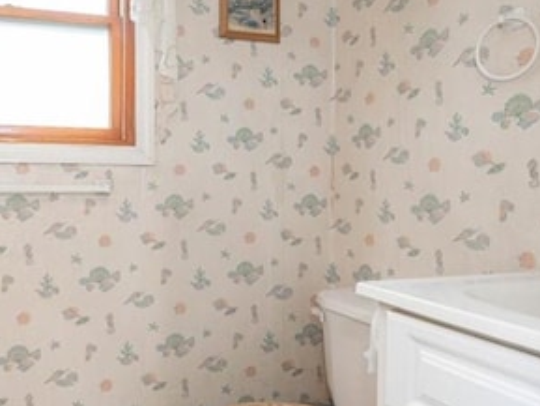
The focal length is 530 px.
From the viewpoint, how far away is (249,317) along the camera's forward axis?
193cm

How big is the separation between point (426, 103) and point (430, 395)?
0.96 meters

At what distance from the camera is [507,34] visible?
1477 millimetres

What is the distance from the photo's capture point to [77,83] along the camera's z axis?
1678 millimetres

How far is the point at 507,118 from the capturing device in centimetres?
148

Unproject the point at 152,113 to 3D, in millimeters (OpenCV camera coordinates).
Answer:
(-396, -302, 1720)

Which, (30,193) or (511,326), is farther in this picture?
(30,193)

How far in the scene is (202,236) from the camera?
1.83m

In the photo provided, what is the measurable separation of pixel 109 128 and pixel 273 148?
59 cm

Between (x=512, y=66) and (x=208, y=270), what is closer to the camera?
(x=512, y=66)

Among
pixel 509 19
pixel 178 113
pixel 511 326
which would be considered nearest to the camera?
pixel 511 326

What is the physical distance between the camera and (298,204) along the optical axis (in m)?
2.00

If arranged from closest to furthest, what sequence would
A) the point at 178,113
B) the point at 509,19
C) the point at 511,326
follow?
the point at 511,326
the point at 509,19
the point at 178,113

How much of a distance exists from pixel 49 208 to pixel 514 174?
128 cm

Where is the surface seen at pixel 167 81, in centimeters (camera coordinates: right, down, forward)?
(-35, -41, 174)

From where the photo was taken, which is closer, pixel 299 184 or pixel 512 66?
pixel 512 66

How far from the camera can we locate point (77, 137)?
1.66m

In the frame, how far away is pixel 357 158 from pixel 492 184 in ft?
1.67

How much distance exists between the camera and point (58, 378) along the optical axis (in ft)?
5.31

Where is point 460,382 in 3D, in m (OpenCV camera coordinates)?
(0.28, 0.27, 0.91)

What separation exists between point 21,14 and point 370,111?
1.20 meters

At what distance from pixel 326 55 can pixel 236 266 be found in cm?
84

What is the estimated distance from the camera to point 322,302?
1.71m
